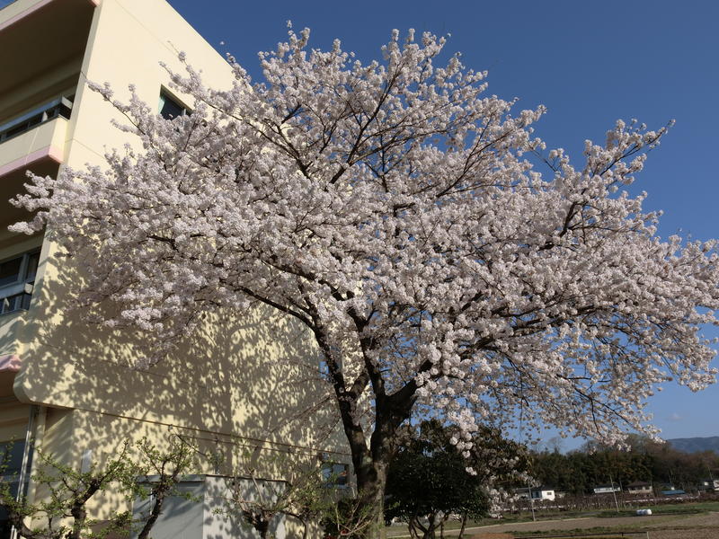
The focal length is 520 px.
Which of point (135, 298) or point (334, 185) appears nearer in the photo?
point (135, 298)

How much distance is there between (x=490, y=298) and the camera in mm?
7887

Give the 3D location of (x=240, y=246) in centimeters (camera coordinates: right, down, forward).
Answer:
(-165, -32, 724)

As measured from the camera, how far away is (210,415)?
33.5 feet

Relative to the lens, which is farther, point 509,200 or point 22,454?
point 509,200

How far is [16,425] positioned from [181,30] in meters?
8.68

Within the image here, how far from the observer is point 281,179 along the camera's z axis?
796 centimetres

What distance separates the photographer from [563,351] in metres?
7.89

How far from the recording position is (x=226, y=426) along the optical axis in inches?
417

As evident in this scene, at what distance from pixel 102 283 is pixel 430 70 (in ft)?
21.2

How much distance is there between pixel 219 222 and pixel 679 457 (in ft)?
250

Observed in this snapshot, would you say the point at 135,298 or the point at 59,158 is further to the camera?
the point at 59,158

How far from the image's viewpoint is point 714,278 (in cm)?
887

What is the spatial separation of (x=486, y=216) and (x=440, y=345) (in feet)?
8.28

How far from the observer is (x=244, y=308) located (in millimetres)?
7645

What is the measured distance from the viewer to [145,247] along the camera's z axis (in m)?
7.77

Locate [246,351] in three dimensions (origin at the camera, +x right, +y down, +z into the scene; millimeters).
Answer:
(-2522, 1839, 11711)

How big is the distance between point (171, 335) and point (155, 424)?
205cm

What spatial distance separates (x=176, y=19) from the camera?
38.1 feet

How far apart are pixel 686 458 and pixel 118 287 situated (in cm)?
7749

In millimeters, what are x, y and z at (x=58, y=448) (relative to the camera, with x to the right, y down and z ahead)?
(-4252, 2536, 7406)
